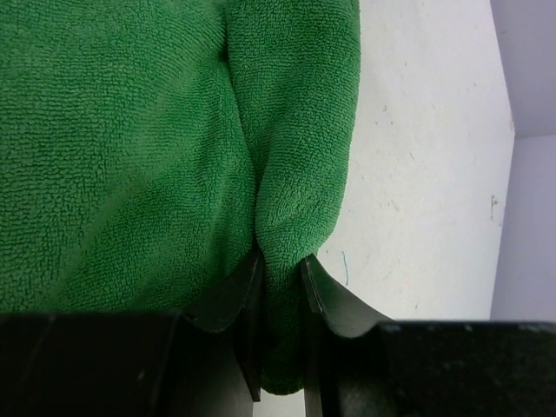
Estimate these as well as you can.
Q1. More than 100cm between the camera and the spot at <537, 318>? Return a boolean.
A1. False

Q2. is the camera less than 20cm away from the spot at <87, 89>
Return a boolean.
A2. True

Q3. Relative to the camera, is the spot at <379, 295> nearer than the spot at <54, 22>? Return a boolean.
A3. False

